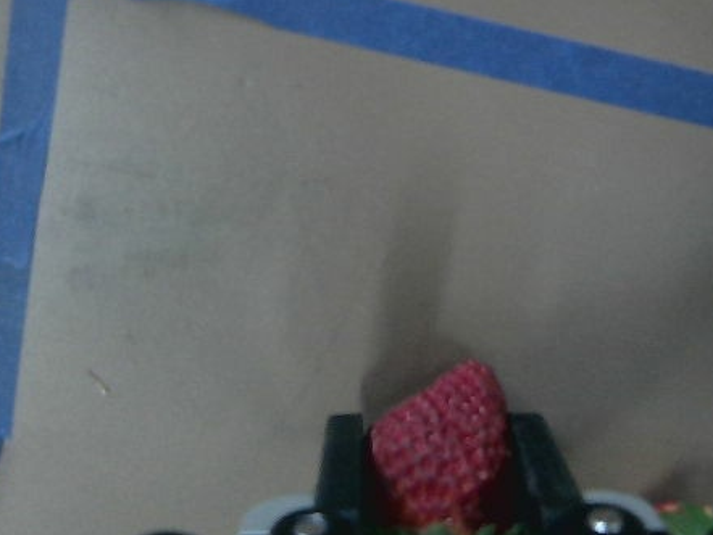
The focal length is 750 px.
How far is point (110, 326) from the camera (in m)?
0.157
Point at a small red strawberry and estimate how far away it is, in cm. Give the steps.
Position in the image: (442, 443)
Endpoints: (374, 471), (506, 467)
Size in pixels = √((506 - 374)² + (471 - 467)²) = 132 px
True size ≈ 2.5 cm
Depth = focal length · true size / size in pixels = 750 · 2.5 / 132 = 14.2 cm
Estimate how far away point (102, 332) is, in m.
0.158
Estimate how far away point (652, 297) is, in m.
0.157
